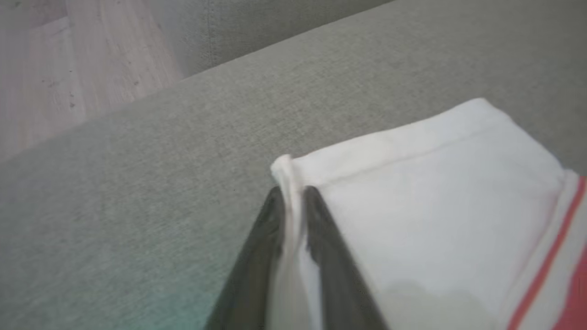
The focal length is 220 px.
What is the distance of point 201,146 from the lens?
0.106m

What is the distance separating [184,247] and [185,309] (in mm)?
22

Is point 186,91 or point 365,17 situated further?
point 365,17

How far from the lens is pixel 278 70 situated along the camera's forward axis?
0.419 ft

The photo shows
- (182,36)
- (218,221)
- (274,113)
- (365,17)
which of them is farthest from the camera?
(182,36)

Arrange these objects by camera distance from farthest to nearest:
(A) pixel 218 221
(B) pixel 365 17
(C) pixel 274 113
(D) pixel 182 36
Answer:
(D) pixel 182 36
(B) pixel 365 17
(C) pixel 274 113
(A) pixel 218 221

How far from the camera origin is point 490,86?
0.391 feet

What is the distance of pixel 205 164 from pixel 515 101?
0.542 ft

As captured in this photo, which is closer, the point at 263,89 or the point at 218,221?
the point at 218,221

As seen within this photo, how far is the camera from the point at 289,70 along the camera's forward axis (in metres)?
0.127

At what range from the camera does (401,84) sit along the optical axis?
0.120 metres

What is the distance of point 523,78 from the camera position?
125mm

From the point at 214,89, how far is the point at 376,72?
0.091 meters

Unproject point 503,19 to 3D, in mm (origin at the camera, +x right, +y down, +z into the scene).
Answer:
(149, -110, 149)

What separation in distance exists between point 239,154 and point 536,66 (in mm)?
188

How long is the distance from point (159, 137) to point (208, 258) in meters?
0.065

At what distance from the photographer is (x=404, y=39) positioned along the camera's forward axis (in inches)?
5.38

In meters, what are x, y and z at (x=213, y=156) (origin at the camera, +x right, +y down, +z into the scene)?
(-0.037, -0.009, 0.104)

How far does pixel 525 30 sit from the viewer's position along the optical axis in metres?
0.145

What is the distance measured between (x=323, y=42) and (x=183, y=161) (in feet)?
0.359

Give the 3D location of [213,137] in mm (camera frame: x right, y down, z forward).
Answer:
(-39, -18, 108)

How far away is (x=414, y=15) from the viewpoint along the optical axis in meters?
0.149
